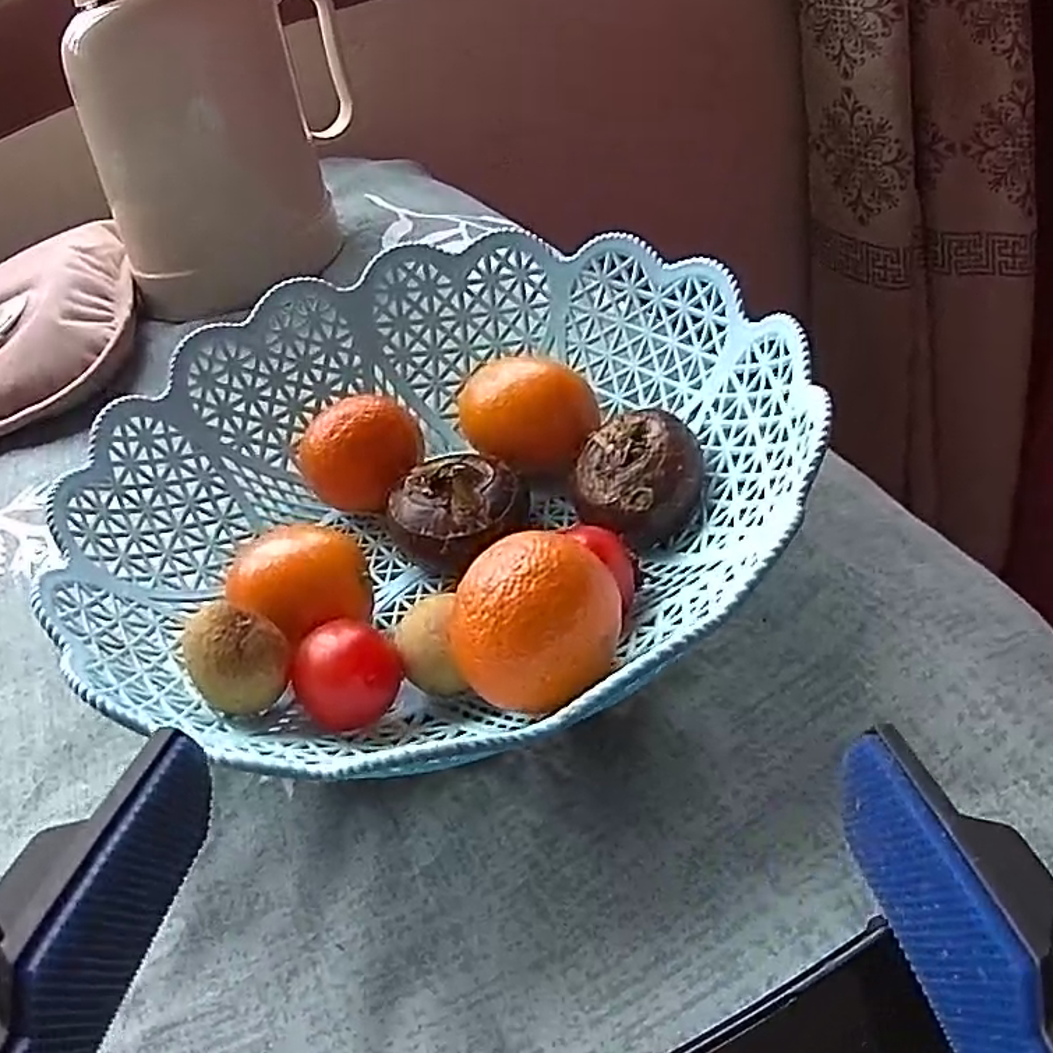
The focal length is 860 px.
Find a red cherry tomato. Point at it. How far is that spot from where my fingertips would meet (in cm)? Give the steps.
Where the fingertips would meet: at (524, 743), depth ≈ 12.9 cm
Red cherry tomato: at (345, 671), depth ≈ 19.6 cm
Ahead = object depth - fingertip depth = 19.6 - 12.9 = 6.7 cm
Right of the fingertips ≈ -4.2 cm
Down from the fingertips ≈ 0.2 cm
Distance = sqrt(ahead^2 + right^2 + down^2) = sqrt(6.7^2 + (-4.2)^2 + 0.2^2) = 7.9 cm
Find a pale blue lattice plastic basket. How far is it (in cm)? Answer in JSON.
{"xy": [190, 469], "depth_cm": 27.3}
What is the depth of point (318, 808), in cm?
19.8
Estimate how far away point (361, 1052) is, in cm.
14.8
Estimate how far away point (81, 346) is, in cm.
37.1
